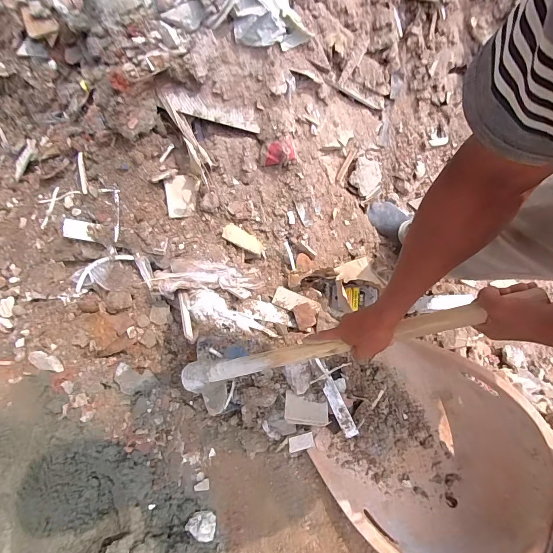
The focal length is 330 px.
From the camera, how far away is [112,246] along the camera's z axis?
843 millimetres

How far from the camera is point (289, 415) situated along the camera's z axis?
2.446 ft

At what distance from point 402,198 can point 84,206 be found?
34.91 inches

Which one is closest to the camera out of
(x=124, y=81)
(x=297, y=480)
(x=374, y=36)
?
(x=124, y=81)

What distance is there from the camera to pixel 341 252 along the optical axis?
3.253 feet

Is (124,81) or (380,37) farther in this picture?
(380,37)

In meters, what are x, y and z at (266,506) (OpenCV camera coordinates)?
(-0.023, 0.517, 0.750)

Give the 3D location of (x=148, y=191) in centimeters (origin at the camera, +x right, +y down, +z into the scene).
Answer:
(-32.2, -21.5, 84.0)

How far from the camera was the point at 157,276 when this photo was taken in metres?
0.86

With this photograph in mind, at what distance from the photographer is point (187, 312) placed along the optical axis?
0.79m

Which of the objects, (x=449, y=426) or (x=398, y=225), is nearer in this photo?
(x=449, y=426)

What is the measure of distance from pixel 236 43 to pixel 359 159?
42.8cm

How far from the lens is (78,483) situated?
2.418 ft

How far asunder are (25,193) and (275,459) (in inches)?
38.39

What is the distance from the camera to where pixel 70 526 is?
714 millimetres

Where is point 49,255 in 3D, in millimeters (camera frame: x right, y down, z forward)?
(-585, -54, 858)

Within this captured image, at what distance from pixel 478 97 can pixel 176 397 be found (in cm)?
79.7

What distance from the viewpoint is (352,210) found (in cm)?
98.7

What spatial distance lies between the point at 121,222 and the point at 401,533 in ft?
3.08

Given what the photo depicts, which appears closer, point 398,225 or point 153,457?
point 153,457

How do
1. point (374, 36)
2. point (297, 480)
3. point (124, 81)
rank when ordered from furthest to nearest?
point (374, 36) → point (297, 480) → point (124, 81)

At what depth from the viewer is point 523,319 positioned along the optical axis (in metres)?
0.44

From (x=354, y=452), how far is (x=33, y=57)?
1.26 m
